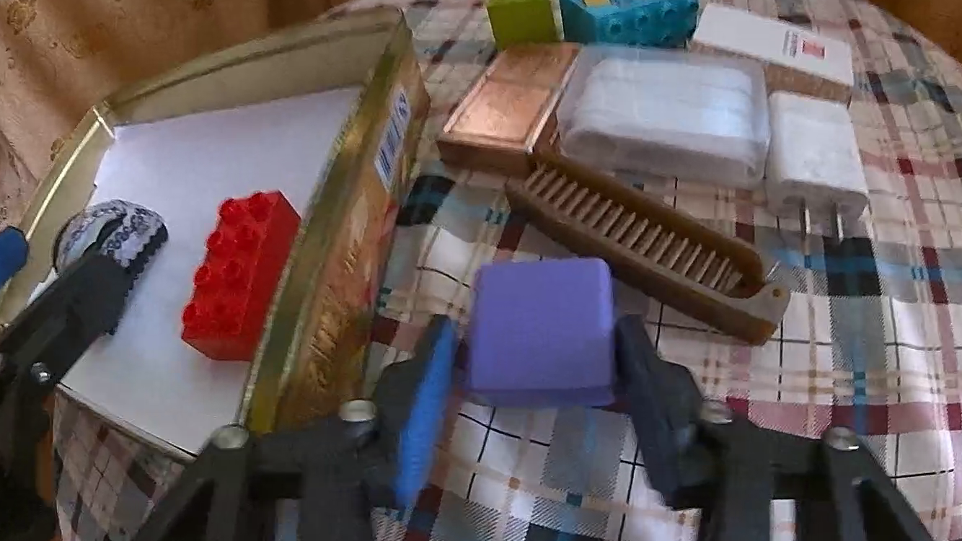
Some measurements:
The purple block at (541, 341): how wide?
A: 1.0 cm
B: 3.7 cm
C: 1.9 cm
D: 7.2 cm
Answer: B: 3.7 cm
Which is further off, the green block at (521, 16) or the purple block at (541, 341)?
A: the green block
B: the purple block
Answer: A: the green block
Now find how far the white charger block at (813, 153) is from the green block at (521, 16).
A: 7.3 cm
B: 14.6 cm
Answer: B: 14.6 cm
